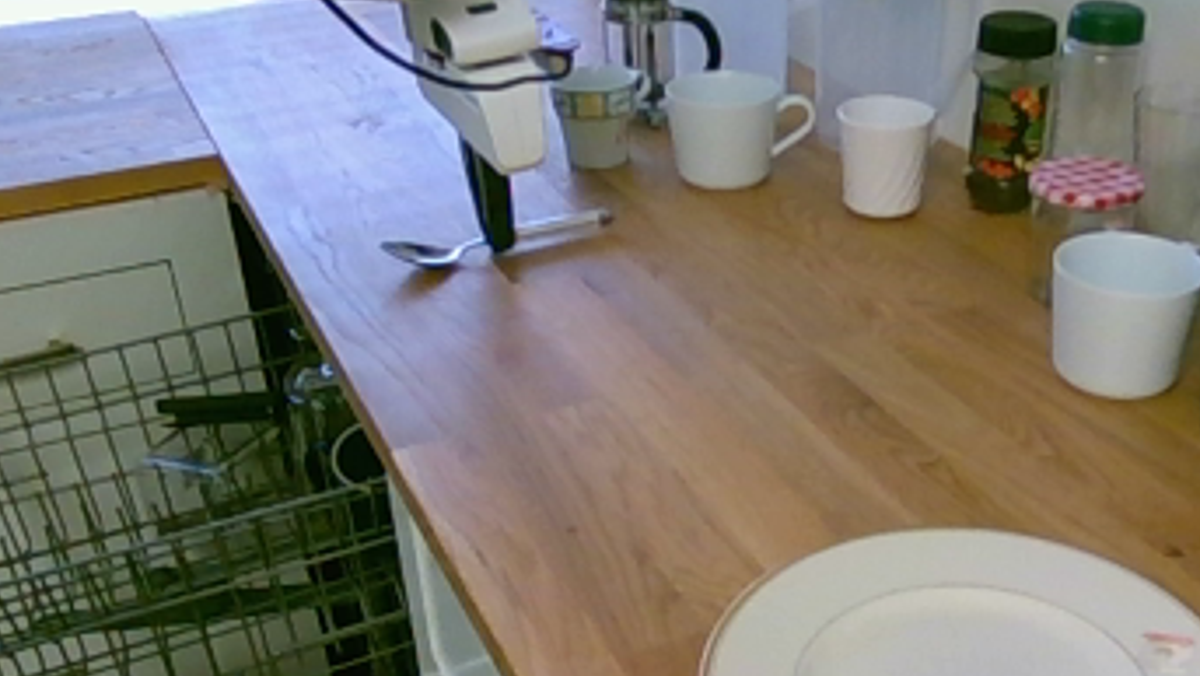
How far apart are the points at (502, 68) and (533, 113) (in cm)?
3.7
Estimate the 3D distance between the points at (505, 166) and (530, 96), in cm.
5.2
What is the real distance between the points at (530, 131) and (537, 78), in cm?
3.6
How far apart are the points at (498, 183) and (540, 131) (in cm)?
10.5
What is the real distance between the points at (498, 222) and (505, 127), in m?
0.139
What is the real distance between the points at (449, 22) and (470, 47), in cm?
2.8
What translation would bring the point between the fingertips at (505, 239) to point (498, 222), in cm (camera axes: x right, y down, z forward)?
-0.1, -1.0, -2.4
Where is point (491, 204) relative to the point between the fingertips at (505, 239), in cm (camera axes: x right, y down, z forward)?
-0.4, -2.1, -3.8
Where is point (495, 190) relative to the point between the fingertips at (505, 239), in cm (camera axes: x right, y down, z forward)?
0.0, -3.1, -4.5
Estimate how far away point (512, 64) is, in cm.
93.7
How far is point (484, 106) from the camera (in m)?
0.930
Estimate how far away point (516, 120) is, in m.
0.943
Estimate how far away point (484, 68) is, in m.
0.932
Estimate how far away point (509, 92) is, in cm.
93.4
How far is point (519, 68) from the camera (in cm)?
93.7
